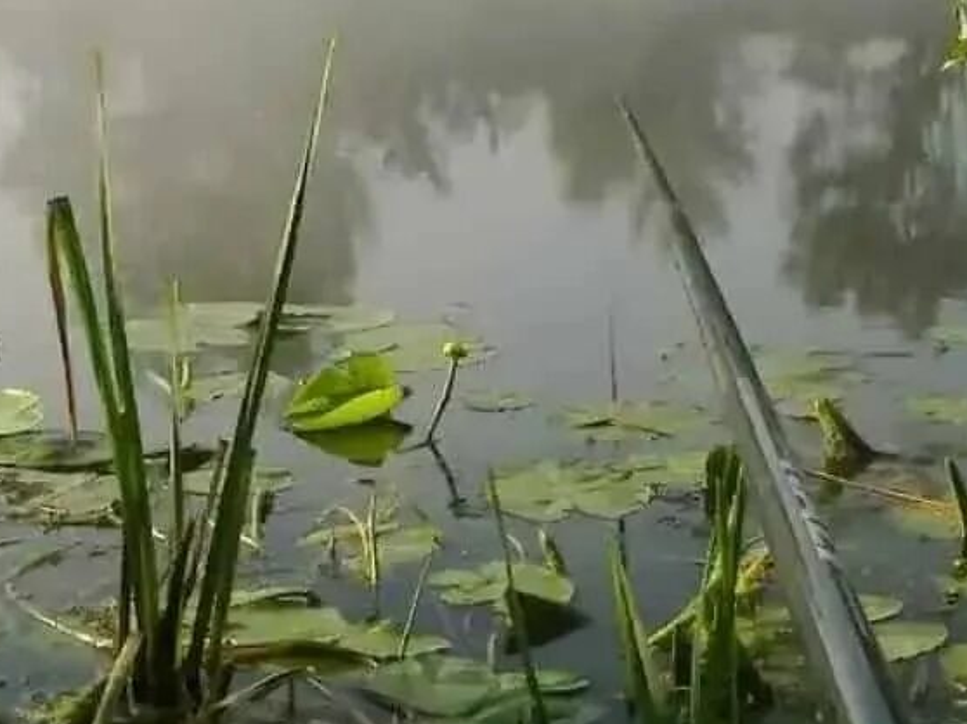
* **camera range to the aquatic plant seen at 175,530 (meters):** 2.59
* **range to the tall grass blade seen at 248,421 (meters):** 2.48
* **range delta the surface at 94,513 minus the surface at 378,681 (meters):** 0.53
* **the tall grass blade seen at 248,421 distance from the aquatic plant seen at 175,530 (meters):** 0.17
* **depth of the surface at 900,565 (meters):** 3.08
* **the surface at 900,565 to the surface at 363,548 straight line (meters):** 0.57
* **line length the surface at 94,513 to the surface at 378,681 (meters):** 0.66
